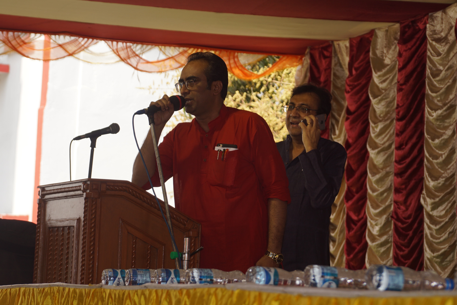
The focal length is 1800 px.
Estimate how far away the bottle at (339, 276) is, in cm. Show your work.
Opposite edges: (304, 274), (365, 281)
Actual size across the line of sight ≈ 17.3 cm
Apparent size = √((365 - 304)² + (281 - 274)²) = 61 px
Depth = focal length × actual size / apparent size = 1800 × 17.3 / 61 = 510.5 cm
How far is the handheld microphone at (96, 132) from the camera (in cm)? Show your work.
Opposite edges: (73, 140), (117, 123)
Actual size across the line of sight ≈ 20.0 cm
Apparent size = √((117 - 73)² + (140 - 123)²) = 47 px
Depth = focal length × actual size / apparent size = 1800 × 20.0 / 47 = 766.0 cm
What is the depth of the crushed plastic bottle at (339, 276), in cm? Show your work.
Opposite edges: (304, 275), (365, 280)
Actual size across the line of sight ≈ 17.3 cm
Apparent size = √((365 - 304)² + (280 - 275)²) = 61 px
Depth = focal length × actual size / apparent size = 1800 × 17.3 / 61 = 510.5 cm
